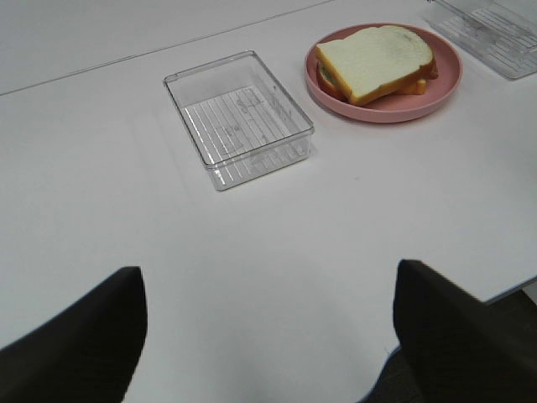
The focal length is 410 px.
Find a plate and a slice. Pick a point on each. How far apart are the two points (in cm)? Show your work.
Plate: pixel (390, 108), depth ≈ 54.1 cm
Slice: pixel (377, 60), depth ≈ 54.3 cm
Gap across the image ≈ 6.5 cm
Depth gap = 54.3 - 54.1 = 0.2 cm
Distance = √(gap across the image² + depth gap²) = √(6.5² + 0.2²) = 6.5 cm
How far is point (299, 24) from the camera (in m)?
0.716
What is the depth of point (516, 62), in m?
0.590
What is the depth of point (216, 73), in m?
0.576
